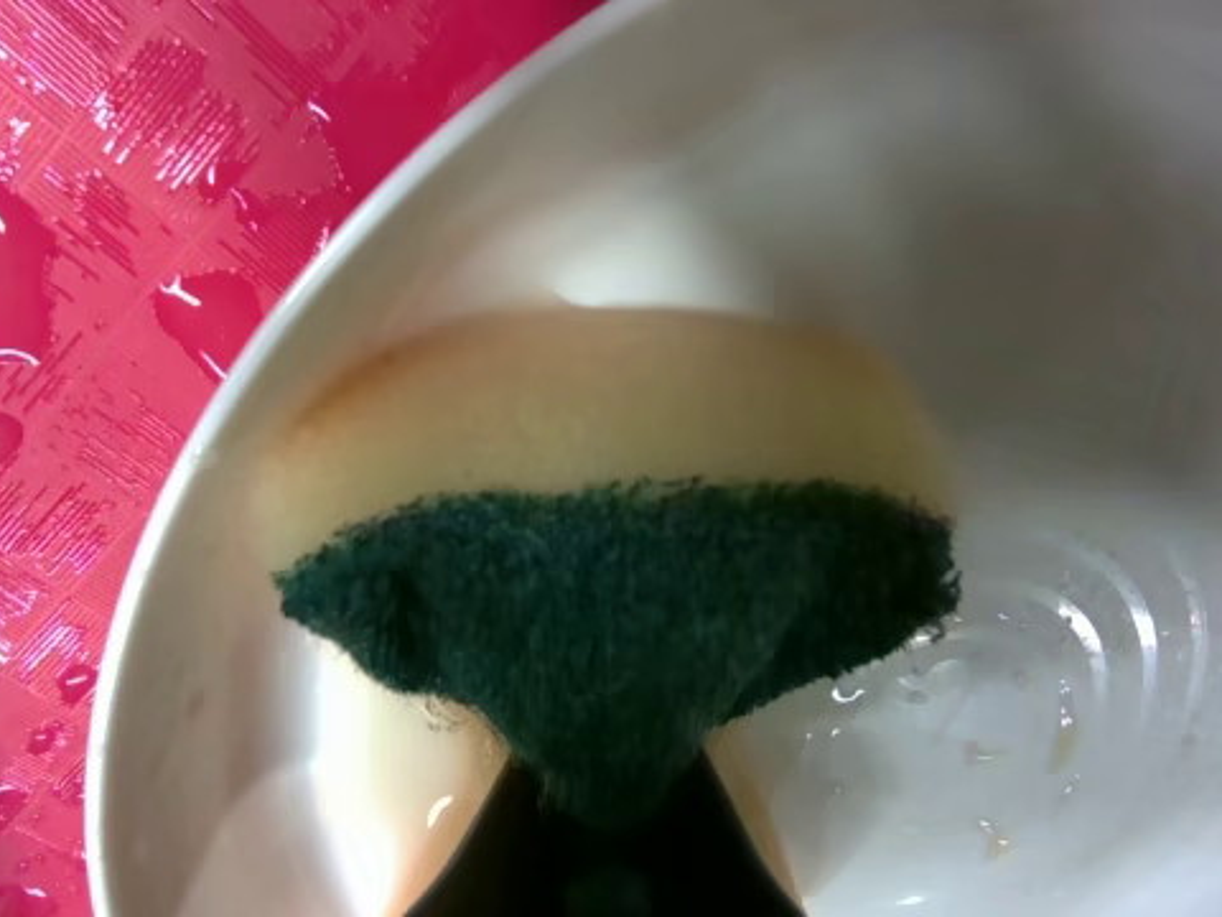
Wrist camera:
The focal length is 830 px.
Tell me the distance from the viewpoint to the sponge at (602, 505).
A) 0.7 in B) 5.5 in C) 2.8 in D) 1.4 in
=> C
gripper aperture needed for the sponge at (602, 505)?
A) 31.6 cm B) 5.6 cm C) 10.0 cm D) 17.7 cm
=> B
